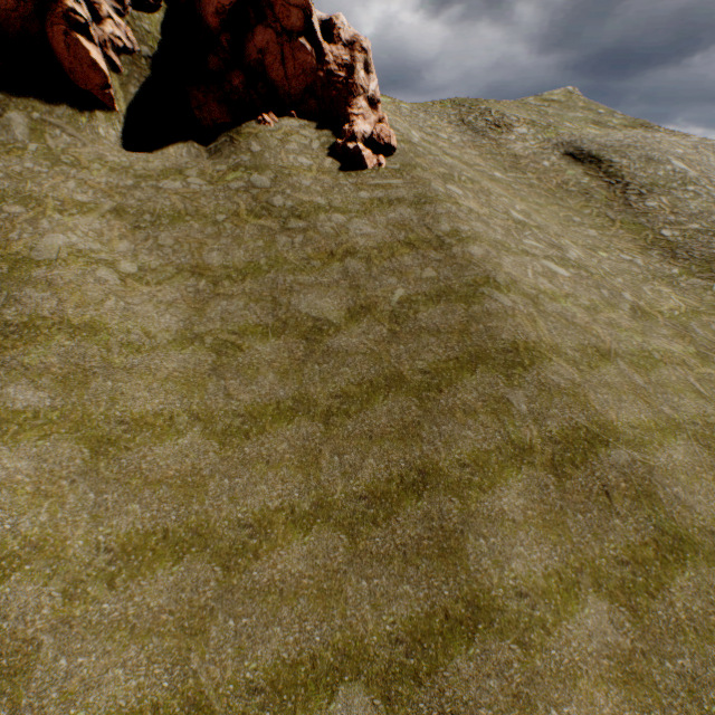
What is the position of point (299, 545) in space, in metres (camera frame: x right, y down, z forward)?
(-1.42, 4.65, 8.83)

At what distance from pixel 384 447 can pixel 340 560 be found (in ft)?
10.2

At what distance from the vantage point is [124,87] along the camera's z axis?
17.7 meters

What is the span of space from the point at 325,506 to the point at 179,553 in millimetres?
3560

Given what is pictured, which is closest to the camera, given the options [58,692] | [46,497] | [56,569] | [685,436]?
[58,692]

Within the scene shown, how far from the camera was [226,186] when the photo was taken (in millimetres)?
16734

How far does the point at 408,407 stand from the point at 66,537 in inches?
353

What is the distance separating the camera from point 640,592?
8602mm

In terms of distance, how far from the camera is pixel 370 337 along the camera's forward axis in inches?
497

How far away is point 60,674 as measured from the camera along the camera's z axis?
6746 millimetres

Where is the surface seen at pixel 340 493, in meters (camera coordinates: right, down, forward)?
(-0.47, 3.66, 9.65)

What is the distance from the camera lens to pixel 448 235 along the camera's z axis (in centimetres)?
1577

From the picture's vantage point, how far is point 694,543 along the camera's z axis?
9.34 m

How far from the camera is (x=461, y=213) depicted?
1728 cm

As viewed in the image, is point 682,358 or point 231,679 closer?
point 231,679

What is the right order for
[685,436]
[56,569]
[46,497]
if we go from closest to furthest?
1. [56,569]
2. [46,497]
3. [685,436]

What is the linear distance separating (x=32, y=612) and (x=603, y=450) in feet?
47.0

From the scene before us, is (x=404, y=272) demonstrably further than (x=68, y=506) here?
Yes

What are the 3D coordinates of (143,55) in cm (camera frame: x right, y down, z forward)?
(-1098, -1551, 1834)

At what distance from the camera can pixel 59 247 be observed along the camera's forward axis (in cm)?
1236

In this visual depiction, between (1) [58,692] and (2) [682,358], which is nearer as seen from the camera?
(1) [58,692]

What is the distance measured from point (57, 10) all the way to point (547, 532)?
27.0m

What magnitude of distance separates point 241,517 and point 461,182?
65.1 feet
